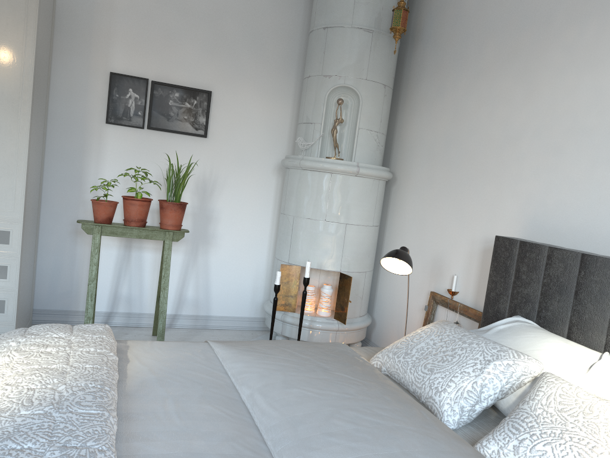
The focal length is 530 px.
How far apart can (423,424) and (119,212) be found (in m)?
2.93

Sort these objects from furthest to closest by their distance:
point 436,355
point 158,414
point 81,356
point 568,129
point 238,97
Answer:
point 238,97
point 568,129
point 436,355
point 81,356
point 158,414

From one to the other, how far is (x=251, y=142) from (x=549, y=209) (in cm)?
223

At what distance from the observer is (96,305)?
3.74 meters

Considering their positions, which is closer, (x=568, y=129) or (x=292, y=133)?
(x=568, y=129)

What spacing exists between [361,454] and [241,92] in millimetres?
3167

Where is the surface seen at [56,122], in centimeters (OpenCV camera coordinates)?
(-164, -77, 350)

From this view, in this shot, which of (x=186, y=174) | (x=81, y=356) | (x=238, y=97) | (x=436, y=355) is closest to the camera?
(x=81, y=356)

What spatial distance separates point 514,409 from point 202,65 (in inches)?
124

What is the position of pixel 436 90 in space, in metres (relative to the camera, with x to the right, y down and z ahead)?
(0.84, -0.94, 3.36)

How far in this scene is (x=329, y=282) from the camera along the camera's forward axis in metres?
3.68

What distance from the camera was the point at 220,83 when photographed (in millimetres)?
3801

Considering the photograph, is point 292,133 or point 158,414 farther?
point 292,133

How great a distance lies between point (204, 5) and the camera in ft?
12.1

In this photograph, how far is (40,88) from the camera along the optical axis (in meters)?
3.04

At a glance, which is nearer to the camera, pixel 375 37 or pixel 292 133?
pixel 375 37

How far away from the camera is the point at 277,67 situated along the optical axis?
3.91 meters

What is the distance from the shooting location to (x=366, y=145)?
3.45 meters

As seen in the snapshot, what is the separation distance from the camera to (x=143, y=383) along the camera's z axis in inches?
58.9

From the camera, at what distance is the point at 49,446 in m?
1.02

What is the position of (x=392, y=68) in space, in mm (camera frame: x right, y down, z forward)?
(579, -1130, 3507)

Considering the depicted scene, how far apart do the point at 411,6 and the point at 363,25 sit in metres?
0.65

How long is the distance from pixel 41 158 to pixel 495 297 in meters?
2.79
